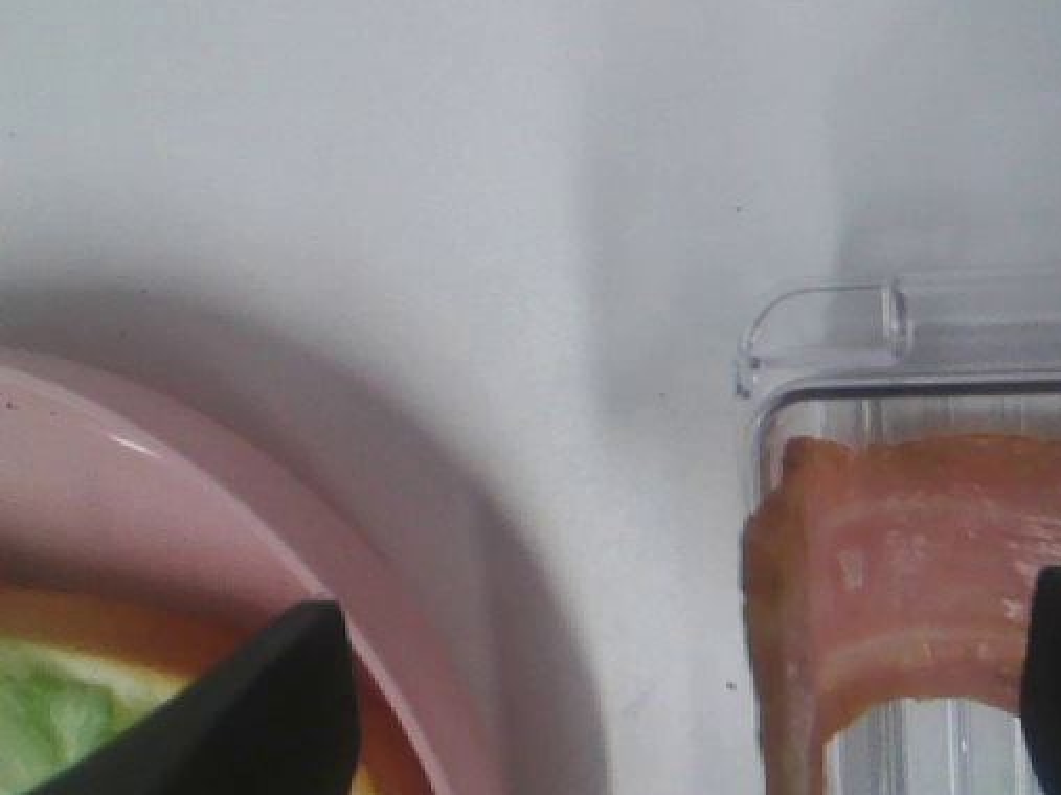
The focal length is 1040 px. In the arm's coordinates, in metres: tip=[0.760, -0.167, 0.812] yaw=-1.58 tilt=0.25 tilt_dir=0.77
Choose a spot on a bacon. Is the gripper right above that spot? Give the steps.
Bacon: at (894, 557)
Spot straight below the gripper: (729, 495)
Offset right in the image ~ 0.029 m
Offset up in the image ~ -0.007 m
Image right, in the arm's axes = (cos(yaw), sin(yaw)) = (cos(-1.58), sin(-1.58)) = (-0.009, -1.000)
Image up, in the arm's axes = (-sin(yaw), cos(yaw)) = (1.000, -0.009)
Move = offset right * image right + offset up * image up = 0.029 * (-0.009, -1.000) + (-0.007) * (1.000, -0.009) = (-0.007, -0.029) m
New position = tip + move = (0.760, -0.167) + (-0.007, -0.029) = (0.753, -0.196) m
Length of the move = sqrt((-0.007)**2 + (-0.029)**2) = 0.030 m
Lined up (within 0.02 m)? 0.030 >= 0.02, so no
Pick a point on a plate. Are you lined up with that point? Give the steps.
Plate: at (132, 494)
Spot straight below the gripper: (729, 495)
Offset right in the image ~ -0.112 m
Offset up in the image ~ -0.005 m
Image right, in the arm's axes = (cos(yaw), sin(yaw)) = (cos(-1.58), sin(-1.58)) = (-0.009, -1.000)
Image up, in the arm's axes = (-sin(yaw), cos(yaw)) = (1.000, -0.009)
Move = offset right * image right + offset up * image up = -0.112 * (-0.009, -1.000) + (-0.005) * (1.000, -0.009) = (-0.004, 0.112) m
New position = tip + move = (0.760, -0.167) + (-0.004, 0.112) = (0.756, -0.055) m
Length of the move = sqrt((-0.004)**2 + 0.112**2) = 0.112 m
Lined up (within 0.02 m)? 0.112 >= 0.02, so no
